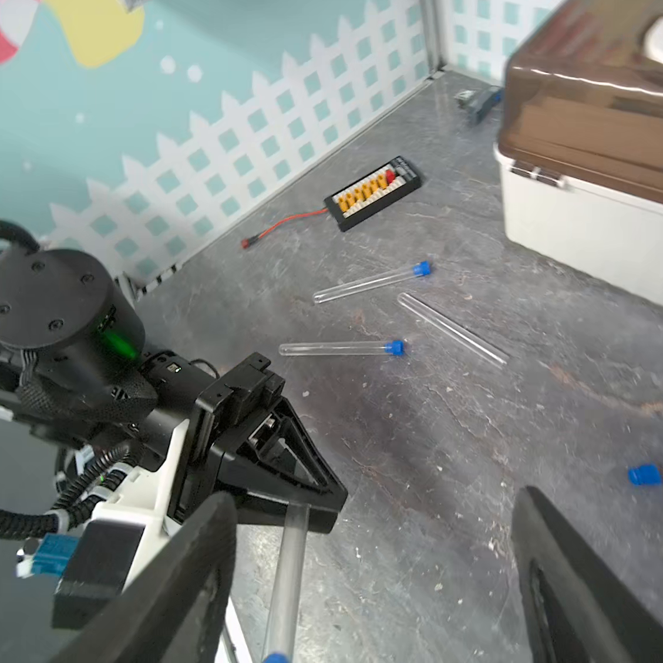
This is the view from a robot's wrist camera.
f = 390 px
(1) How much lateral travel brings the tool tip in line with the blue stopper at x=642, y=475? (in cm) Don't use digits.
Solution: right by twenty-three centimetres
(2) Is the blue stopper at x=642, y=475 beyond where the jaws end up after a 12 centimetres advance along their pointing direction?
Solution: yes
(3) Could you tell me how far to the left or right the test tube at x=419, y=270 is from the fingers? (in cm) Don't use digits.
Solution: right by six centimetres
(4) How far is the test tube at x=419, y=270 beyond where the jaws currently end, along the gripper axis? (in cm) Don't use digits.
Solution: forty-two centimetres
